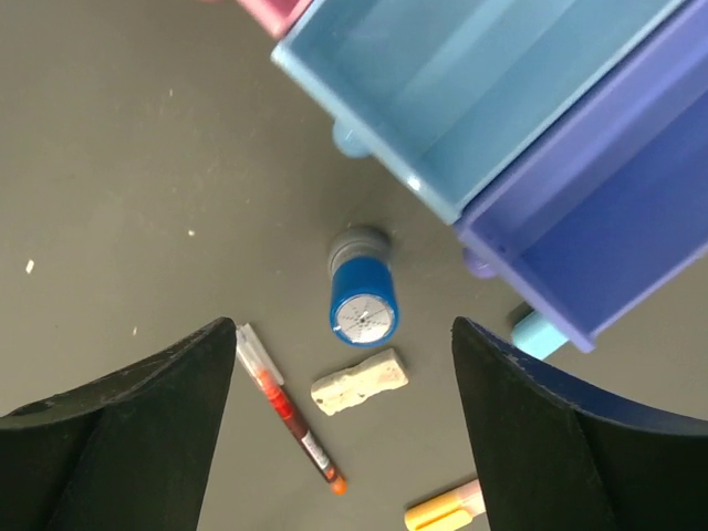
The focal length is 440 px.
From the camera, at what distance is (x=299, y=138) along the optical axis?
0.655ft

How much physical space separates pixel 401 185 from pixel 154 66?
121 mm

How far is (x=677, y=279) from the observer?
0.235m

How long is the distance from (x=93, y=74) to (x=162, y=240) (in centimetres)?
7.9

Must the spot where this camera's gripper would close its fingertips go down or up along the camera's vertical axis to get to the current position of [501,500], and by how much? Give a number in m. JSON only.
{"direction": "down", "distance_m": 0.035}

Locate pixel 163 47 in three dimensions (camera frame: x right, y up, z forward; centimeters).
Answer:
(-8.1, 9.5, 18.3)

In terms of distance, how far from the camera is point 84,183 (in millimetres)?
207

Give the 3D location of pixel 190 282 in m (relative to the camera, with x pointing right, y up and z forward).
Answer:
(-0.087, -0.007, 0.230)

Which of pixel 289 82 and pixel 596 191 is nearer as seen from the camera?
pixel 289 82

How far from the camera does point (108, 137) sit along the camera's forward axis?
0.198 meters

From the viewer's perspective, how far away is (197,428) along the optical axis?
11.0 cm

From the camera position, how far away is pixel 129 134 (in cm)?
19.8

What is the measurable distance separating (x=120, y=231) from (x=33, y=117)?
0.061 m

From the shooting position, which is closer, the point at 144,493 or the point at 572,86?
the point at 144,493

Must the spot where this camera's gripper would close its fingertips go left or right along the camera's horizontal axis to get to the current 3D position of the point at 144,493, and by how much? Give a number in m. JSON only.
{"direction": "left", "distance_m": 0.037}

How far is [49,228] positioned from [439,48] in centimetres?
20.7

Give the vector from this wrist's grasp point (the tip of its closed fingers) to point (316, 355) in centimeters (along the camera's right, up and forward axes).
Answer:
(-1.8, -3.0, 10.2)

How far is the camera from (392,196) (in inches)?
8.36

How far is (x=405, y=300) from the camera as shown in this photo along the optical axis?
0.777 feet

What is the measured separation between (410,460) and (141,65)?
0.273m

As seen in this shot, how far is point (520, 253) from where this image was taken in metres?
0.222

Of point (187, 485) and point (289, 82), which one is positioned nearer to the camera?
point (187, 485)

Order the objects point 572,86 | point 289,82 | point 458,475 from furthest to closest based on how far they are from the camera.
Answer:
point 458,475
point 289,82
point 572,86

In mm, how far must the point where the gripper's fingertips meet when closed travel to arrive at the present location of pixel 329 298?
87

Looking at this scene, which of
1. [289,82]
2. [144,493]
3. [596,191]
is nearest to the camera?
[144,493]

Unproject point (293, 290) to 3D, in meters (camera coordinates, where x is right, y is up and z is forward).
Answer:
(-0.032, -0.011, 0.233)

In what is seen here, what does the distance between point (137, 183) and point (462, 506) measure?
0.284 m
